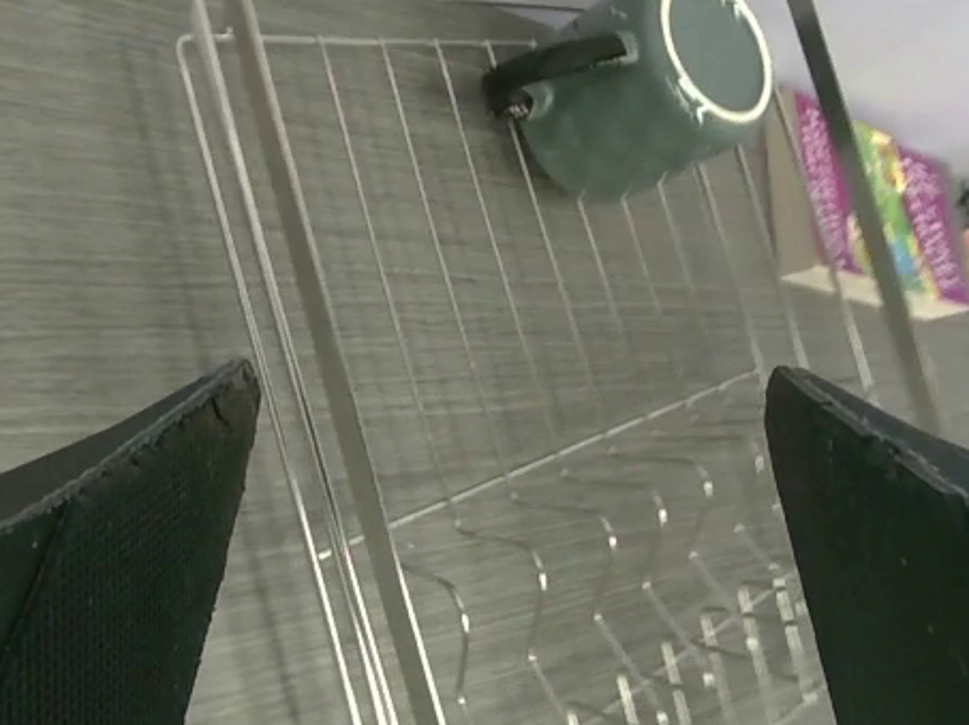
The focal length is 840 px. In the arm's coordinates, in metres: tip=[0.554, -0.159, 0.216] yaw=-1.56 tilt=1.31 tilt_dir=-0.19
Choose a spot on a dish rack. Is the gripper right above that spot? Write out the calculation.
Dish rack: at (516, 413)
Where the gripper would land: (190, 490)
Error right in the image: about 0.141 m
Error up in the image: about 0.044 m
Image right, in the arm's axes = (cos(yaw), sin(yaw)) = (cos(-1.56), sin(-1.56)) = (0.011, -1.000)
Image up, in the arm's axes = (-sin(yaw), cos(yaw)) = (1.000, 0.011)
Move = error right * image right + error up * image up = 0.141 * (0.011, -1.000) + 0.044 * (1.000, 0.011) = (0.046, -0.141) m
New position = tip + move = (0.554, -0.159) + (0.046, -0.141) = (0.600, -0.300) m
Distance to move = sqrt(0.046^2 + (-0.141)^2) = 0.148 m
Lined up (within 0.02 m)? 0.148 >= 0.02, so no
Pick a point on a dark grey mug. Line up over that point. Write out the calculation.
Dark grey mug: at (653, 82)
Where the gripper would land: (190, 490)
Error right in the image: about 0.125 m
Error up in the image: about 0.157 m
Image right, in the arm's axes = (cos(yaw), sin(yaw)) = (cos(-1.56), sin(-1.56)) = (0.011, -1.000)
Image up, in the arm's axes = (-sin(yaw), cos(yaw)) = (1.000, 0.011)
Move = error right * image right + error up * image up = 0.125 * (0.011, -1.000) + 0.157 * (1.000, 0.011) = (0.158, -0.123) m
New position = tip + move = (0.554, -0.159) + (0.158, -0.123) = (0.712, -0.282) m
Distance to move = sqrt(0.158^2 + (-0.123)^2) = 0.200 m
Already lined up (within 0.02 m)? 0.200 >= 0.02, so no
